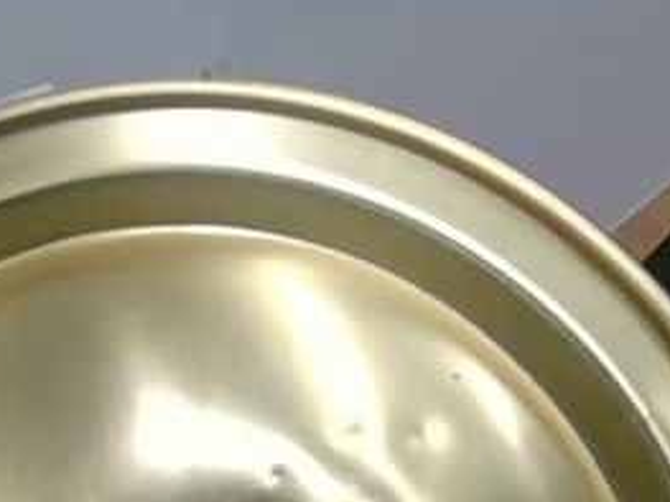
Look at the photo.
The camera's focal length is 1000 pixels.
Which has the larger depth value, the spot at x=541, y=80 or the spot at x=357, y=375?
a) the spot at x=541, y=80 b) the spot at x=357, y=375
a) the spot at x=541, y=80
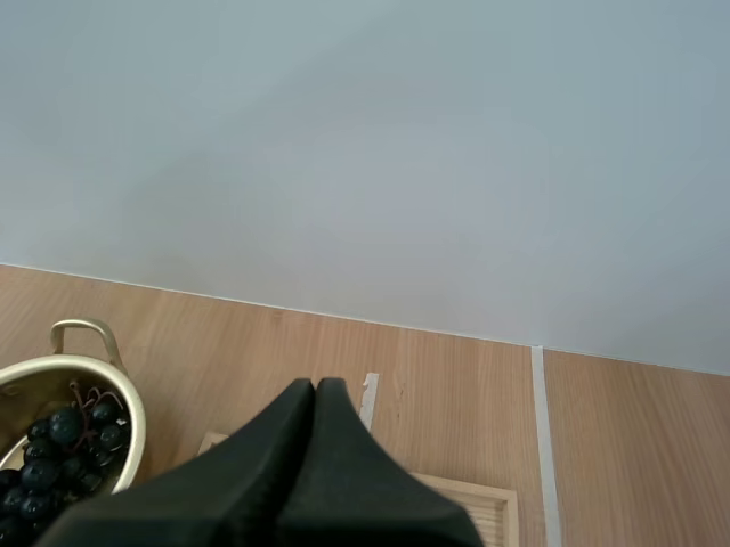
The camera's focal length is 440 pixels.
Which has the larger depth value, the spot at x=230, y=333 or the spot at x=303, y=180?
a) the spot at x=230, y=333 b) the spot at x=303, y=180
a) the spot at x=230, y=333
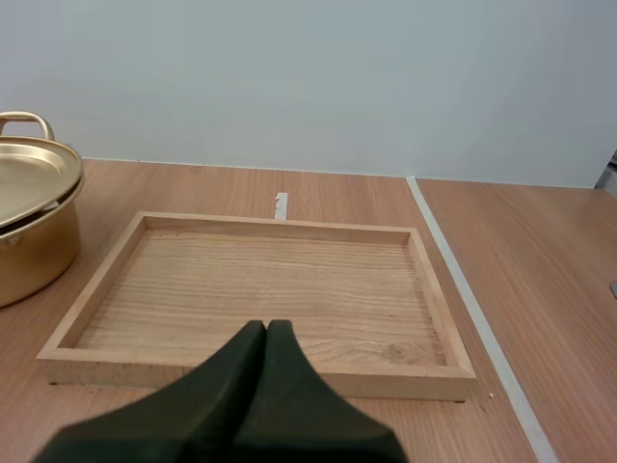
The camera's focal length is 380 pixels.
Which has the larger depth value, the spot at x=574, y=105 or the spot at x=7, y=253?
a) the spot at x=7, y=253 b) the spot at x=574, y=105
b) the spot at x=574, y=105
